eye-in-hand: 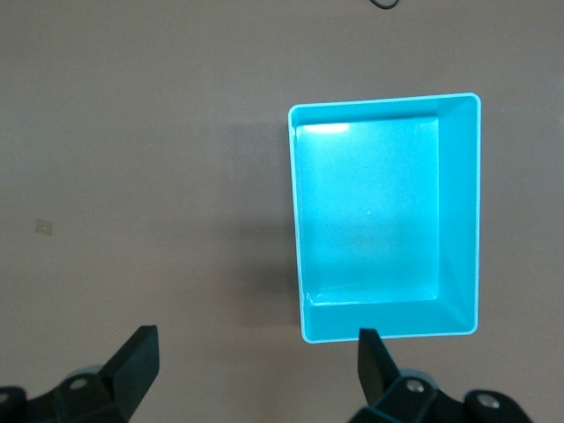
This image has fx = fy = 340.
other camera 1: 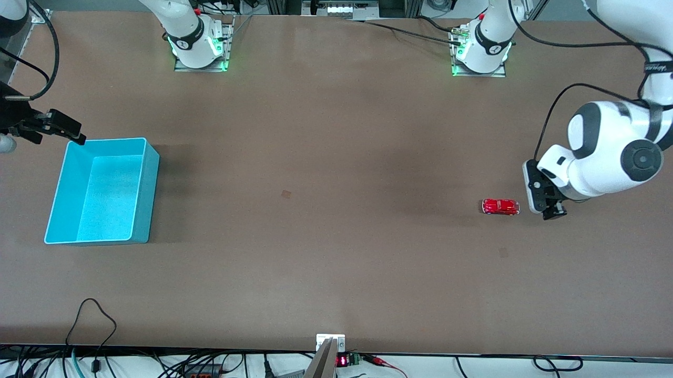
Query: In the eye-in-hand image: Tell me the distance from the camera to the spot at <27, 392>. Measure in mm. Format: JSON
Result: {"result_mm": 599}
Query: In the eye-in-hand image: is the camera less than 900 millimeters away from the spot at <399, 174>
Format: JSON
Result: {"result": true}
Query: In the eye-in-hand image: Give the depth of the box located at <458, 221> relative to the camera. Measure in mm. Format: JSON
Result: {"result_mm": 489}
